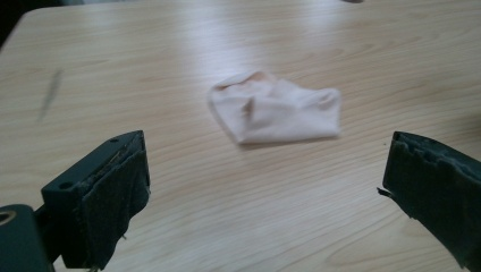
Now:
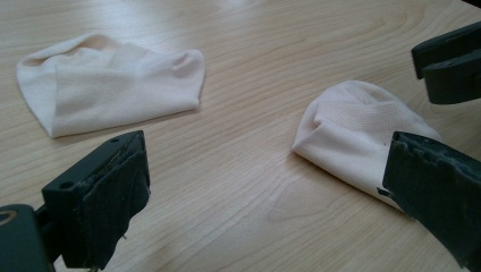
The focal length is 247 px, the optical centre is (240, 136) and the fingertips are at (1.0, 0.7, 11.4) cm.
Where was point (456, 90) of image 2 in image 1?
out of view
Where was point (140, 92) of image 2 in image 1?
[298, 119]
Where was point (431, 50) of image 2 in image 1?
out of view
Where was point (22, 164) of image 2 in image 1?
[224, 159]
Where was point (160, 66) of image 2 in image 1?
[311, 101]
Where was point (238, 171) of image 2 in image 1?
[373, 191]
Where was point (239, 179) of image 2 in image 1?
[375, 197]
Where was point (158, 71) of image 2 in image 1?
[309, 105]
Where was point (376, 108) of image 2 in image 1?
out of view
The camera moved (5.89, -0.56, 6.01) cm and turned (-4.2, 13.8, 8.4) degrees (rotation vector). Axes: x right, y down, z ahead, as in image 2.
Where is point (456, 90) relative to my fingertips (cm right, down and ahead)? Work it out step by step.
Match in image 1: out of view, so can't triangulate
Estimated depth: about 12.8 cm
Right of the camera = (x - centre x) * depth / focal length = (456 - 240) * 12.8 / 247 = 11.2 cm
Down from the camera = (y - centre y) * depth / focal length = (90 - 136) * 12.8 / 247 = -2.4 cm
From the fingertips = (right, down, depth) - fingertips = (11.2, -2.4, 12.8) - (1.0, 0.7, 11.4) = (10.2, -3.1, 1.4) cm
Between the fingers? no
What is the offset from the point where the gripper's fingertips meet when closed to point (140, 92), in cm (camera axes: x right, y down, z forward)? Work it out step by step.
Match in image 1: (298, 119)
Lens distortion: small
Corrected for the turn = (298, 119) rotated by (4.2, -13.8, -8.4) degrees = (234, 97)
Shift in x = 234 - 140 = 94 px
Pixels from centre = 234 - 240 = -6 px
Depth = (focal length * move right - pixels from centre * move ahead) / shift = (247 * 5.89 - (-6) * 6.01) / 94 = (1454.83 - (-36.06)) / 94 = 1490.89 / 94 = 15.9 cm
Right of the camera = (x - centre x) * depth / focal length = (140 - 240) * 15.9 / 247 = -6.4 cm
Down from the camera = (y - centre y) * depth / focal length = (92 - 136) * 15.9 / 247 = -2.8 cm
From the fingertips = (right, down, depth) - fingertips = (-6.4, -2.8, 15.9) - (1.0, 0.7, 11.4) = (-7.4, -3.5, 4.5) cm
Between the fingers? no
